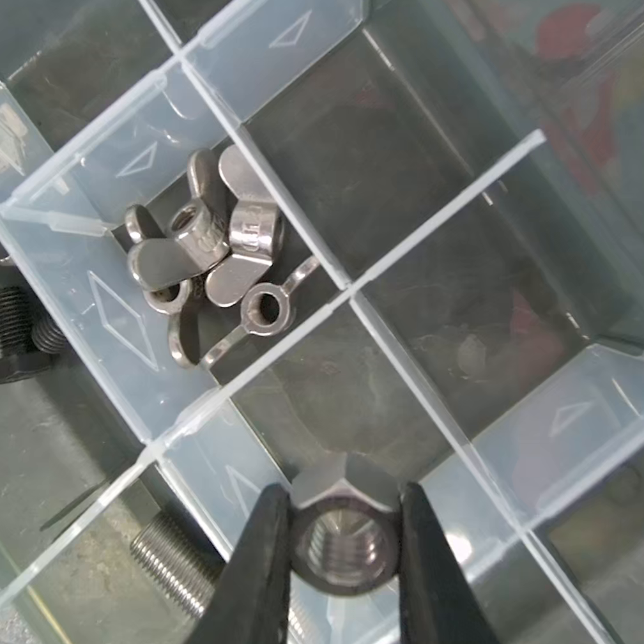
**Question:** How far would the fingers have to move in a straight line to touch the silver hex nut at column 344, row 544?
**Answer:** 0.008 meters

